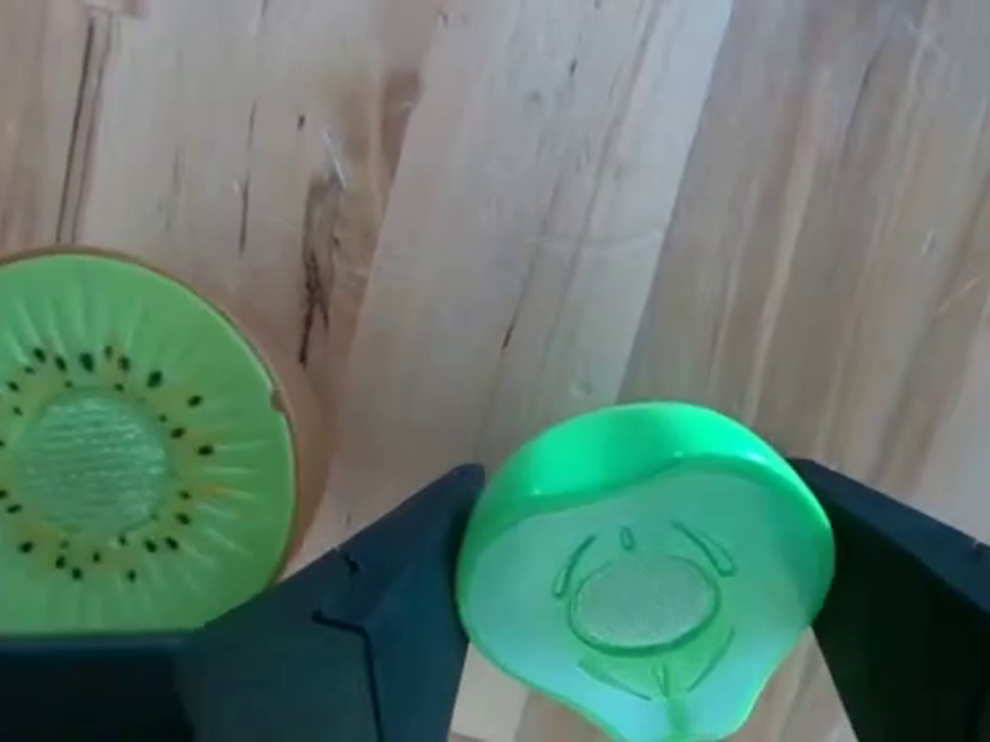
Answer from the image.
Question: Checking alignment with the kiwi slice at (102, 378): does the arm go left or right?
Answer: left

Question: My hand camera: how far up or down to the kiwi slice at (102, 378) from my aim? Round it.
Answer: up: 3 centimetres

